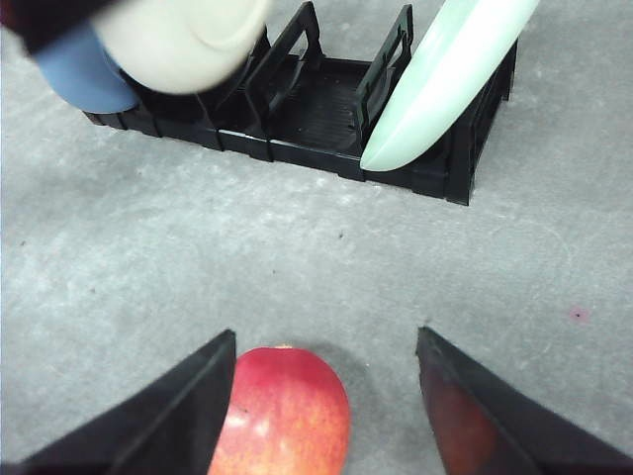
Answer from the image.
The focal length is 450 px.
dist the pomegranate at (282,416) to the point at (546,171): 24.8 centimeters
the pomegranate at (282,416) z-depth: 20.5 centimeters
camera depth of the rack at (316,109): 40.6 centimeters
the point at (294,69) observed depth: 42.1 centimeters
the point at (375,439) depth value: 25.6 centimeters
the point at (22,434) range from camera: 31.2 centimeters
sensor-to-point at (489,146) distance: 34.5 centimeters
